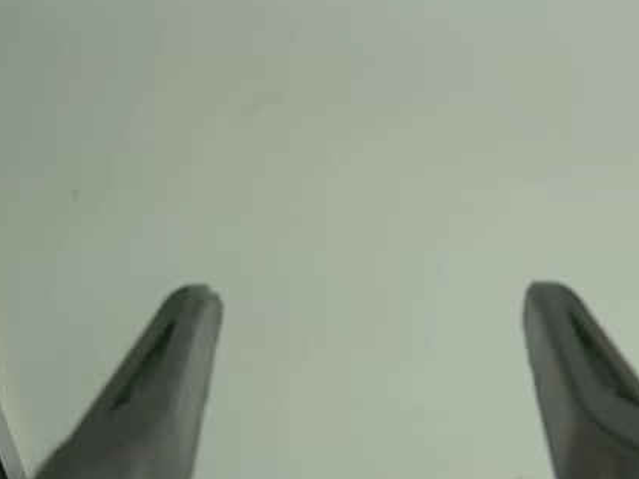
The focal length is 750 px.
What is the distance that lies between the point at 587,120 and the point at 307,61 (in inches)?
8.93

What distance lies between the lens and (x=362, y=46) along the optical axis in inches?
22.75

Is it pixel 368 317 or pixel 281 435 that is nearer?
pixel 368 317

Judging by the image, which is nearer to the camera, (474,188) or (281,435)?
(474,188)

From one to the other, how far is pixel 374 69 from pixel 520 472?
44.2cm

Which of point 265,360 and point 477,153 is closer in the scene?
point 477,153

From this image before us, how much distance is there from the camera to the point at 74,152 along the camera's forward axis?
0.647 metres

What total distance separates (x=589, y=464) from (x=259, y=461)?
29.26 inches

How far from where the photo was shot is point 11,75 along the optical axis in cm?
62.2

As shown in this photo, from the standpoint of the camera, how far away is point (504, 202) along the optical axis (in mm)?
624

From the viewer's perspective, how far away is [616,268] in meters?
0.642

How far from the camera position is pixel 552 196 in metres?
0.617

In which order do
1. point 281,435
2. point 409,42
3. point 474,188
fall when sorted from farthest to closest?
1. point 281,435
2. point 474,188
3. point 409,42

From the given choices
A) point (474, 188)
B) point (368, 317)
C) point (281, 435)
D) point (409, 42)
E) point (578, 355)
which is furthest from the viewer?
point (281, 435)

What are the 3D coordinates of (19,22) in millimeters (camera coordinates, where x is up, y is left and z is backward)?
(172, 235, -599)

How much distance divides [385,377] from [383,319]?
0.067 m

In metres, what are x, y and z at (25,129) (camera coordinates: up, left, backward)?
(0.094, 0.247, -0.643)

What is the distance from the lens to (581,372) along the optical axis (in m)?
0.084

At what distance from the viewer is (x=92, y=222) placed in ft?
2.218

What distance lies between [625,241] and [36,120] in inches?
20.10

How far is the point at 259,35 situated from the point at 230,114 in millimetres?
69

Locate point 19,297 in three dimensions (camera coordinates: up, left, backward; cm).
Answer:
(-5.5, 28.5, -72.4)

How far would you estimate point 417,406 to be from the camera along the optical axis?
73.1 centimetres
